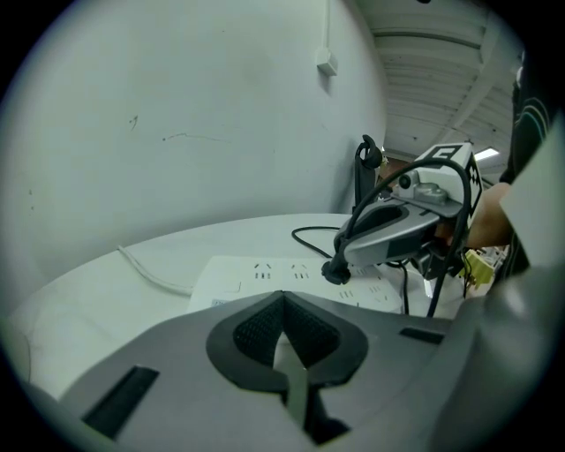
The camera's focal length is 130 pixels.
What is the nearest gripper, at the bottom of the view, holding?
It doesn't clearly appear to be holding anything.

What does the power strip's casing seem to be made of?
White plastic

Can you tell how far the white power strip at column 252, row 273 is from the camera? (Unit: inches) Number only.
5.6

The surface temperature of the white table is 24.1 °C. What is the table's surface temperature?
The table's surface temperature is 24.1 °C.

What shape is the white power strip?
The white power strip is rectangular with rounded corners.

